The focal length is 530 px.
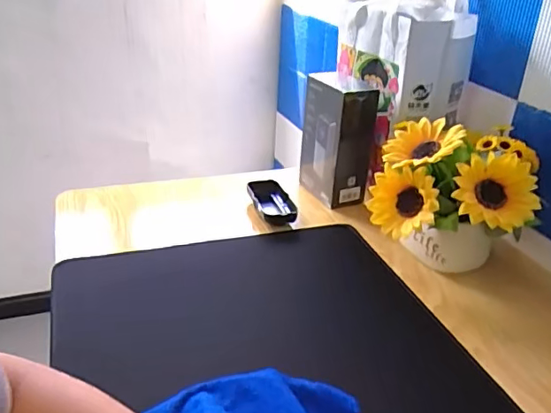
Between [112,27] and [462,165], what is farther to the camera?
[112,27]

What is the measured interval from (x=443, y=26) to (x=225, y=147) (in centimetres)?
104.2

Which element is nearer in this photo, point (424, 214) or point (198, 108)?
point (424, 214)

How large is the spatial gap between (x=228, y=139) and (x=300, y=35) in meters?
0.41

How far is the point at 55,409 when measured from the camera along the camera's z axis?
12.67 inches

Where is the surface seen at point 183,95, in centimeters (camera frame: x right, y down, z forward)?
(-28.6, -34.4, 165.0)

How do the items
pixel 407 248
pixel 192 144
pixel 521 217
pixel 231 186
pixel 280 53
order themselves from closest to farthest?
pixel 521 217
pixel 407 248
pixel 231 186
pixel 280 53
pixel 192 144

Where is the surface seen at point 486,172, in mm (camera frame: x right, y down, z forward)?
(237, -39, 597)

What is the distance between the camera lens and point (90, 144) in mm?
1626

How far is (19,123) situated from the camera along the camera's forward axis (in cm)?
156.9

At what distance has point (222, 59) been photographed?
5.160ft

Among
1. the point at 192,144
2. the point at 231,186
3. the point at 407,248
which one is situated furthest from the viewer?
the point at 192,144

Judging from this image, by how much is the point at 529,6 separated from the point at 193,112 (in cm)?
113.4

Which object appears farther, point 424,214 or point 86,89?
point 86,89

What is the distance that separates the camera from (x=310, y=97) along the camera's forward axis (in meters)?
0.81

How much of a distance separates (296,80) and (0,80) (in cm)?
83.8

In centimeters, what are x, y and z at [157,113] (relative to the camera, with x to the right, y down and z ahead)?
(-36.6, -28.9, 164.8)

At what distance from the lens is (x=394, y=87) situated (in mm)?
751

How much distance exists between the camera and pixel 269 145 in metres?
1.65

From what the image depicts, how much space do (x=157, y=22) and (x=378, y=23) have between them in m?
0.96

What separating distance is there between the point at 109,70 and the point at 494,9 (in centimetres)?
117.0

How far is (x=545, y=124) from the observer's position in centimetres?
68.4

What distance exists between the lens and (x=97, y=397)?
34.5 centimetres
